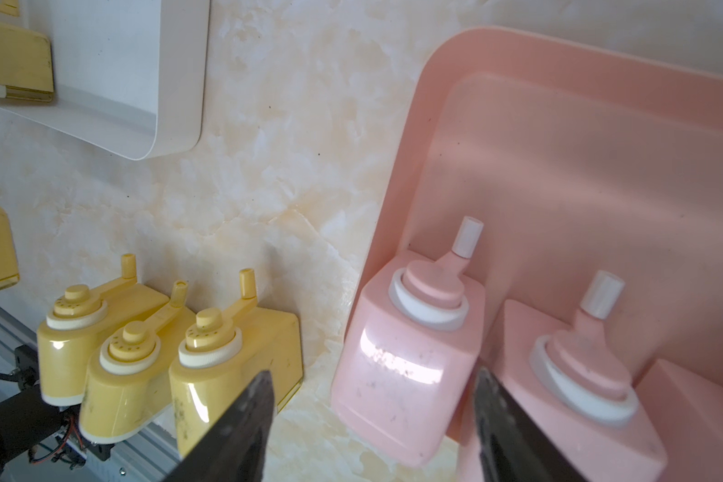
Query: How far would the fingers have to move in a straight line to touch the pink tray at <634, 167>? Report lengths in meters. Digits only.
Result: 0.156
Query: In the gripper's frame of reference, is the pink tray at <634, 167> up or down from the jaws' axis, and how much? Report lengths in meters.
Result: up: 0.042
